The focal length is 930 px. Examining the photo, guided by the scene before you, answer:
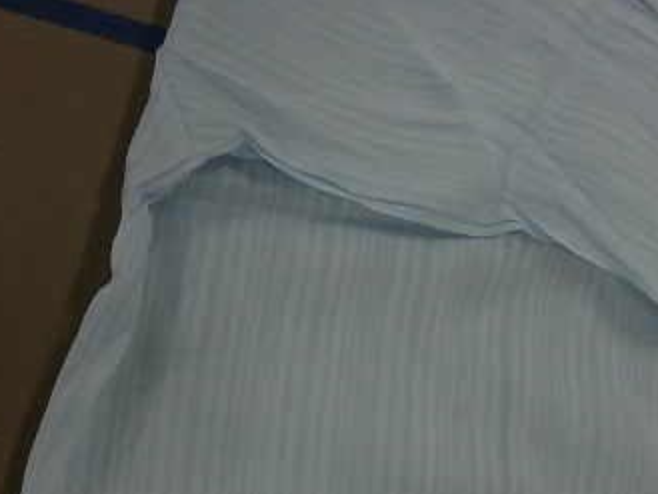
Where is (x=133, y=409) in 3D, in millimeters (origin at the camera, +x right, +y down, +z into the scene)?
(-59, 49, 281)

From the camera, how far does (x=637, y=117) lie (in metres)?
0.349

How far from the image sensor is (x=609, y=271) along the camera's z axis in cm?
32.6

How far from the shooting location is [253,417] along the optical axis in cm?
28.8

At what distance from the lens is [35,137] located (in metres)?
0.303

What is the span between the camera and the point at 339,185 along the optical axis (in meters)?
0.312

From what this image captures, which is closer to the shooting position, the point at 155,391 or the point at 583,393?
the point at 155,391

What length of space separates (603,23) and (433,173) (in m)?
0.101

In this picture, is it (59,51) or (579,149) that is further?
(579,149)

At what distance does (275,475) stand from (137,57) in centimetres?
14.5

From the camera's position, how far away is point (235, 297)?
11.72 inches

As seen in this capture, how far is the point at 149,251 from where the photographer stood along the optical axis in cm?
29.5

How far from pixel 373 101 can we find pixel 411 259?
0.185 feet

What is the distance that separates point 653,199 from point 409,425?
128 mm

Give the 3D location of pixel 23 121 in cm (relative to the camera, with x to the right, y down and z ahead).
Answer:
(-9.6, -3.9, 30.4)

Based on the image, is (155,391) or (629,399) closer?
(155,391)

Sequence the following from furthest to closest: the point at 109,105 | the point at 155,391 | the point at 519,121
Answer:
the point at 519,121 → the point at 109,105 → the point at 155,391

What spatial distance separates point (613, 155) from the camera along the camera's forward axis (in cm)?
34.1

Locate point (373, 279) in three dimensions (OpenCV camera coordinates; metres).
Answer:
(0.015, 0.011, 0.309)

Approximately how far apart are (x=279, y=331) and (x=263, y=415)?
2.7 cm

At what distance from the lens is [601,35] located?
358 mm

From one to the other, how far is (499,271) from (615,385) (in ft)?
0.186

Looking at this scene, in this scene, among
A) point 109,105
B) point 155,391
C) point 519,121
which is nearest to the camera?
point 155,391
